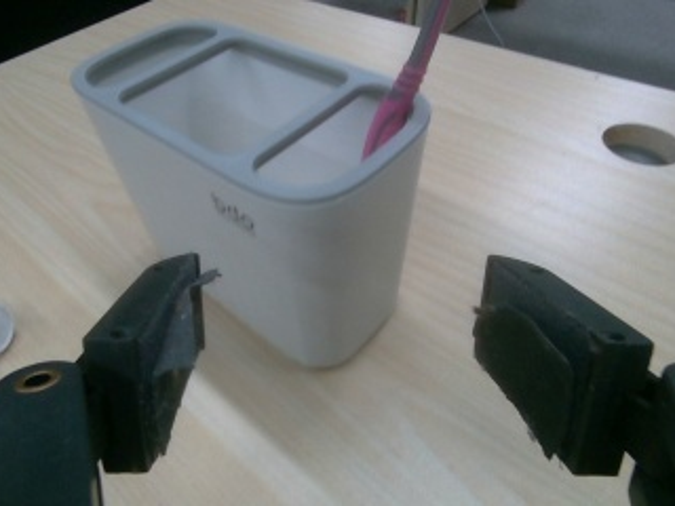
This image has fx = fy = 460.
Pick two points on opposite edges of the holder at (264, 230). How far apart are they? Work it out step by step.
True size: about 14.0 cm
Edges: (101, 139), (405, 240)
Apparent size = sqrt((405 - 101)^2 + (240 - 139)^2) = 320 px
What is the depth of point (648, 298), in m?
0.236
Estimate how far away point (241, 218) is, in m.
0.159
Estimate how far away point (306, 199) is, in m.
0.133
